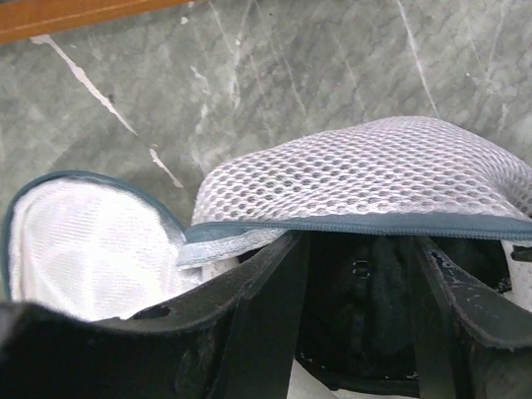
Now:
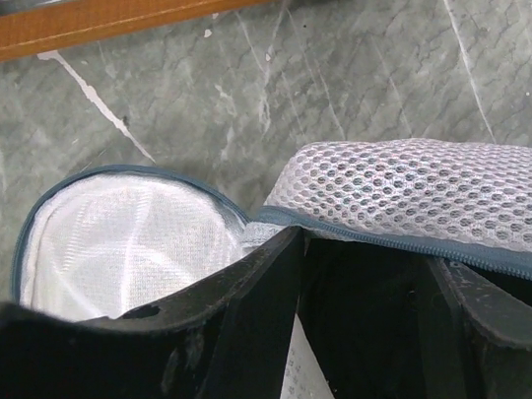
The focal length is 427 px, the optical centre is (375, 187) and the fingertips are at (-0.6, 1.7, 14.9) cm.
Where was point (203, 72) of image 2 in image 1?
[180, 55]
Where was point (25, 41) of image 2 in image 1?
[19, 26]
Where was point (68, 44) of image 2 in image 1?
[58, 29]
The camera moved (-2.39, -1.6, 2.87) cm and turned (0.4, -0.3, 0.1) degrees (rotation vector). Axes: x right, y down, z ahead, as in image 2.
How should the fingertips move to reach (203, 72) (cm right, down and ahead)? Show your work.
Match in image 1: (180, 55)
Lens distortion: small
With the camera's turn undone = (180, 55) rotated by (-0.4, 0.3, -0.1) degrees = (183, 59)
Disparity in x = 183 - 203 = -20 px
Pixels from centre = 183 - 375 = -192 px
Depth = (focal length × move right - pixels from centre × move ahead) / disparity = (427 × (-2.39) - (-192) × 2.87) / (-20) = (-1020.53 - (-551.04)) / (-20) = -469.49 / (-20) = 23.5 cm
Right of the camera = (x - centre x) × depth / focal length = (203 - 375) × 23.5 / 427 = -9.5 cm
Down from the camera = (y - centre y) × depth / focal length = (72 - 187) × 23.5 / 427 = -6.3 cm
Offset = (right, down, depth) - fingertips = (-9.5, -6.3, 23.5) - (-0.6, 1.7, 14.9) = (-8.9, -8.0, 8.6) cm
Between the fingers? no
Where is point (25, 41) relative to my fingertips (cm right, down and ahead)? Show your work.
Match in image 1: (19, 26)
Lens distortion: too large to triangulate
Estimated depth ≈ 20.7 cm
Right of the camera ≈ -17.2 cm
Down from the camera ≈ -7.2 cm
Offset = (right, down, depth) - fingertips = (-17.2, -7.2, 20.7) - (-0.6, 1.7, 14.9) = (-16.6, -8.9, 5.8) cm
Between the fingers? no
